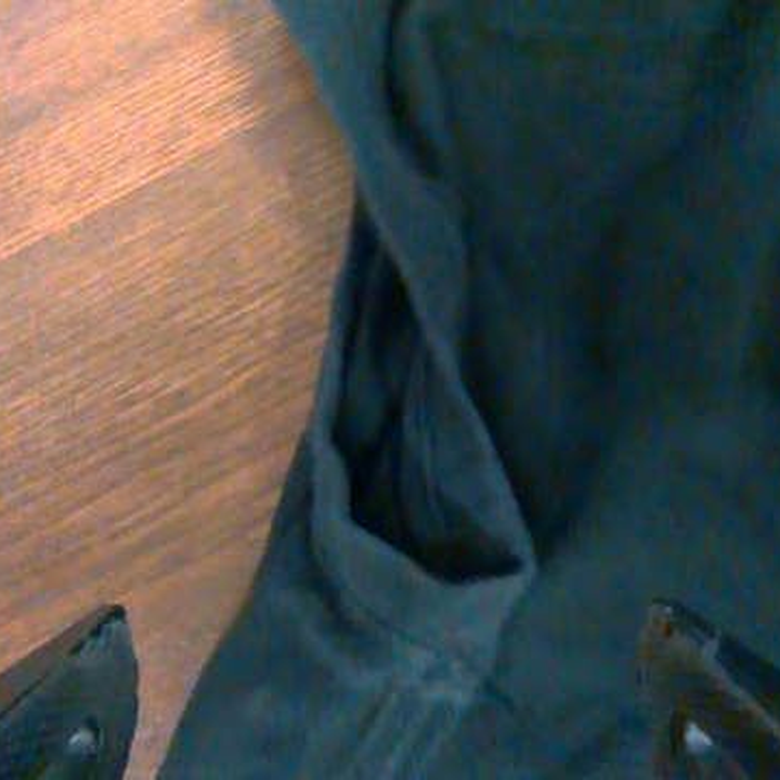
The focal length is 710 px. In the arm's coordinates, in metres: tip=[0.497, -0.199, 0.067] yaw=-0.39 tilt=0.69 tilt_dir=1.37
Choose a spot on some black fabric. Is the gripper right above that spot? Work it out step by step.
Black fabric: at (703, 378)
Going straight down, the gripper lands at: (431, 606)
Error right in the image ~ 0.061 m
Error up in the image ~ 0.051 m
Image right, in the arm's axes = (cos(yaw), sin(yaw)) = (cos(-0.39), sin(-0.39)) = (0.925, -0.380)
Image up, in the arm's axes = (-sin(yaw), cos(yaw)) = (0.380, 0.925)
Move = error right * image right + error up * image up = 0.061 * (0.925, -0.380) + 0.051 * (0.380, 0.925) = (0.076, 0.024) m
New position = tip + move = (0.497, -0.199) + (0.076, 0.024) = (0.573, -0.175) m
Distance to move = sqrt(0.076**2 + 0.024**2) = 0.080 m
Lined up (within 0.02 m)? 0.080 >= 0.02, so no
